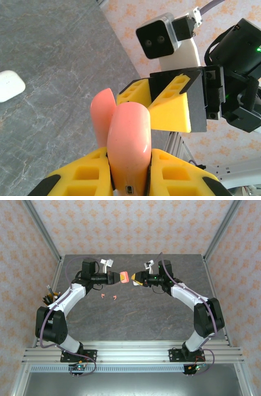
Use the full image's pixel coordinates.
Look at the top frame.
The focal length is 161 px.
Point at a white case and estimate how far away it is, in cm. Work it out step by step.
Pixel: (8, 85)
Edge pixels: (12, 70), (12, 97)
Size in the image = 97 - 70 = 27 px
Physical size ≈ 4.8 cm
Distance from the camera = focal length × physical size / size in the image = 161 × 4.8 / 27 = 28.6 cm
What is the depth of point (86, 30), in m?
0.541
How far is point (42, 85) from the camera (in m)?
0.337
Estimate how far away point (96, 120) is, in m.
0.093
